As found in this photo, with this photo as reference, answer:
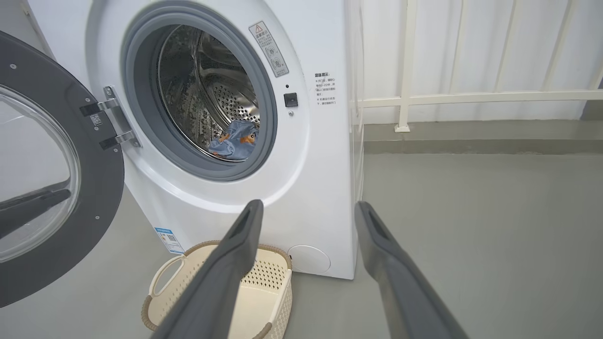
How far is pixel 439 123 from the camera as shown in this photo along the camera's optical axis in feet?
3.921

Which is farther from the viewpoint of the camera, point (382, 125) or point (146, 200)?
point (382, 125)

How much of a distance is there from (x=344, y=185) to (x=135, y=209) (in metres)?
1.017

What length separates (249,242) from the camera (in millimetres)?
79

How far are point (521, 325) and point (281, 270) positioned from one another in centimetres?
48.9

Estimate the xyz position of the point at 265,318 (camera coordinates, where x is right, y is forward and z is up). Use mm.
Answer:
(-79, 521, -340)

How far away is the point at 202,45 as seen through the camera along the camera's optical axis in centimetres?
66.2

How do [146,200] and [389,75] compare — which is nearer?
[146,200]

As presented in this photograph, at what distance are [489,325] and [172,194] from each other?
732 mm

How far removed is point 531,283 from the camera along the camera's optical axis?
0.493 m

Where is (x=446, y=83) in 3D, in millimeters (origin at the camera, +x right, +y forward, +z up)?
(661, 1044, 383)

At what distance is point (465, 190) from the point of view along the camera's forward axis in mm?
816

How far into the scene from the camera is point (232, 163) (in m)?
0.545

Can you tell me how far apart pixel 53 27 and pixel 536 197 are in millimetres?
1312

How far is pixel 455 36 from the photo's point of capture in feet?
3.118

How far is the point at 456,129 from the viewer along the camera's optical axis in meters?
1.110
